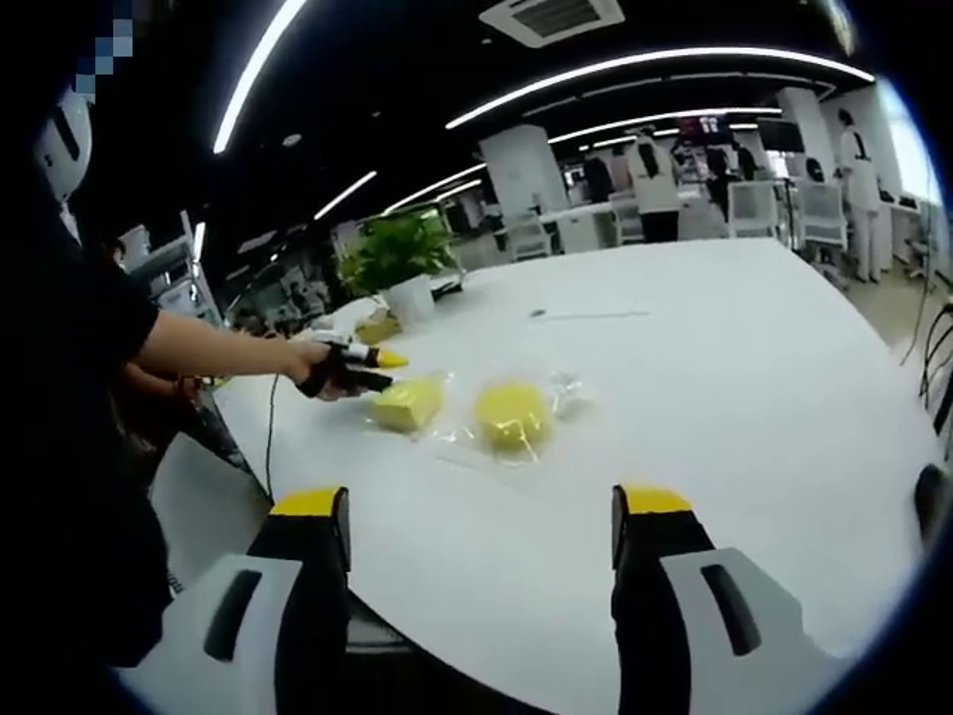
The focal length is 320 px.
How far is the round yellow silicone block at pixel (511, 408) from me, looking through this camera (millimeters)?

335 mm.

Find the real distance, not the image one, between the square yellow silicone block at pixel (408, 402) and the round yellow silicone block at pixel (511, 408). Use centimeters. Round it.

Looks like 15 cm.

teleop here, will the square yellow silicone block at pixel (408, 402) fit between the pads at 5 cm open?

no

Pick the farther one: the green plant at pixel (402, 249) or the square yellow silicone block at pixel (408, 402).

The farther one is the green plant.

